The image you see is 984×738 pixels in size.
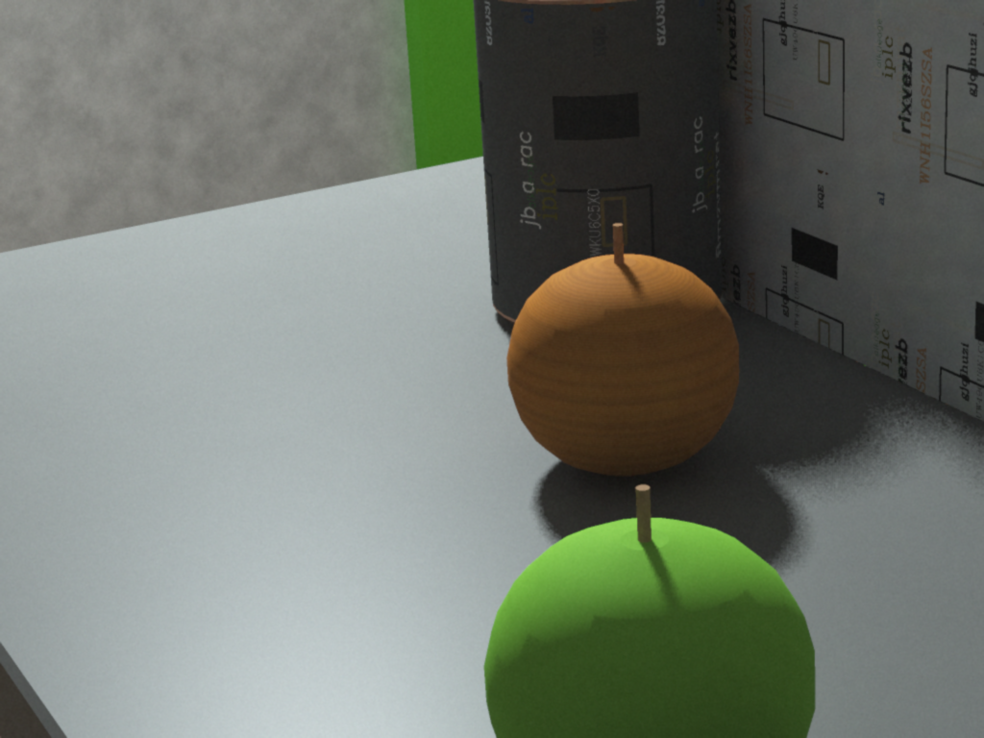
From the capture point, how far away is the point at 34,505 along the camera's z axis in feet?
1.715

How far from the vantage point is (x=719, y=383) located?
1.632 feet

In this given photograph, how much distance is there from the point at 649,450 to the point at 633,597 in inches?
6.12

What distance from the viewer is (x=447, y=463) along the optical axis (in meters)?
0.532

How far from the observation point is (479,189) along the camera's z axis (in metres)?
0.782

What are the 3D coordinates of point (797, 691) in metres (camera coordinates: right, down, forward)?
(0.053, 0.056, 0.348)

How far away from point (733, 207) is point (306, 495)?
18.4cm

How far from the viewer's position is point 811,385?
1.867 feet

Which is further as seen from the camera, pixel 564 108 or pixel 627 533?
pixel 564 108

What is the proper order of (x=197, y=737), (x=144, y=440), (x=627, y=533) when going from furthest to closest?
1. (x=144, y=440)
2. (x=197, y=737)
3. (x=627, y=533)

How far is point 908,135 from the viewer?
538mm

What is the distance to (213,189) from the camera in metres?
3.339

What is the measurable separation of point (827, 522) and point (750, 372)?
0.339 ft

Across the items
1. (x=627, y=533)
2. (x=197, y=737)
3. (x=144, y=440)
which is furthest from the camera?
(x=144, y=440)

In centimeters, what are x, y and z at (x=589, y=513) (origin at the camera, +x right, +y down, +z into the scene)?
(2.4, 3.6, 49.8)

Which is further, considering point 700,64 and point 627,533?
point 700,64

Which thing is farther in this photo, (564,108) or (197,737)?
(564,108)

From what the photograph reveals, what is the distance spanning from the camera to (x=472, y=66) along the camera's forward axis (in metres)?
3.503

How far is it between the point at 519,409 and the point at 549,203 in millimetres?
106

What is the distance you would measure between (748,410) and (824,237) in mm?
64

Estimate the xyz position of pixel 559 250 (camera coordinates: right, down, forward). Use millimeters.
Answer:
(20, -36, 601)

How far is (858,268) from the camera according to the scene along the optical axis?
572mm

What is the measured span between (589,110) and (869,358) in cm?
10.9
